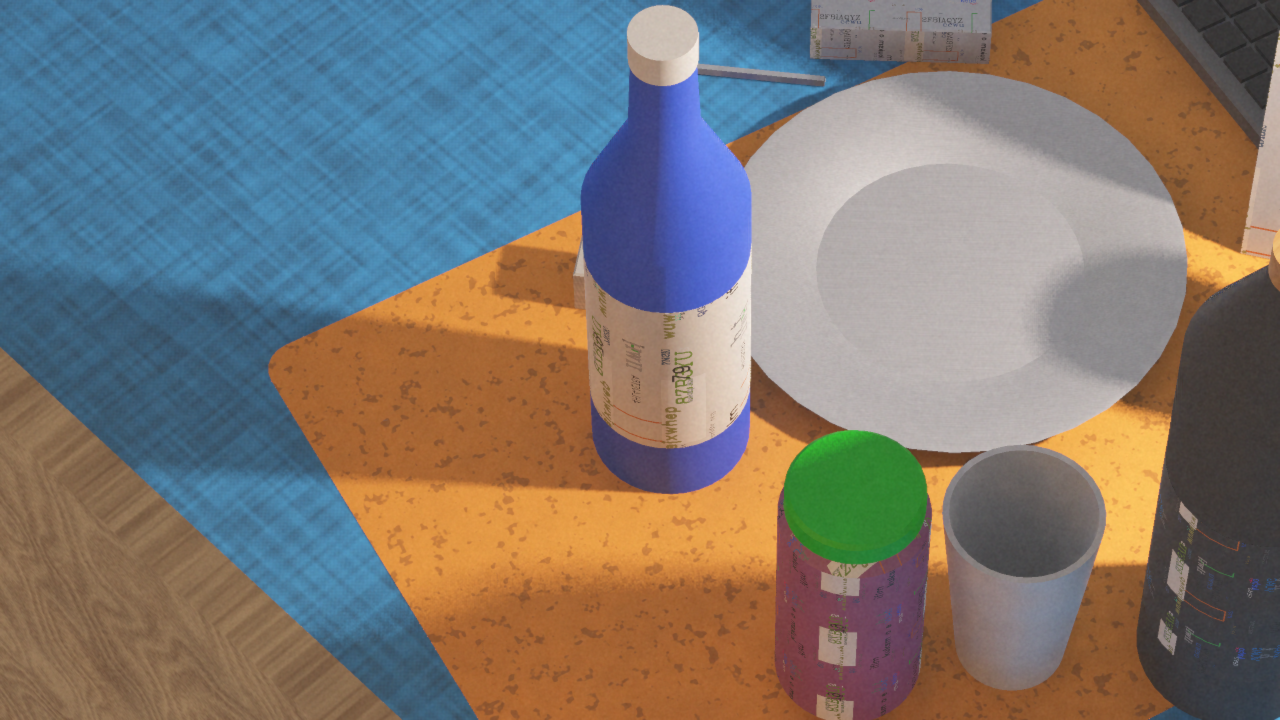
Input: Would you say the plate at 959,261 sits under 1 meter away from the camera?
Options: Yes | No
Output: No
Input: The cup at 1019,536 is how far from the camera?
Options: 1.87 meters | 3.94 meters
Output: 1.87 meters
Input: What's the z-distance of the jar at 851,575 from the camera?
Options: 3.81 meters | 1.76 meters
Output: 1.76 meters
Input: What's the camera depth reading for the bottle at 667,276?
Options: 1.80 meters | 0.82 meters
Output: 1.80 meters
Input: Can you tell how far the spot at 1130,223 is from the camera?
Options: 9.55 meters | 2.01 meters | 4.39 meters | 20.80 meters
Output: 2.01 meters
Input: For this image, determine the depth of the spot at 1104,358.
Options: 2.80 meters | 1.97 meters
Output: 1.97 meters
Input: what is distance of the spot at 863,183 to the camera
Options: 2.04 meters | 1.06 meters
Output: 2.04 meters
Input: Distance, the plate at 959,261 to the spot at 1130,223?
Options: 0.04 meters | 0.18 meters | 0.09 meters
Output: 0.09 meters
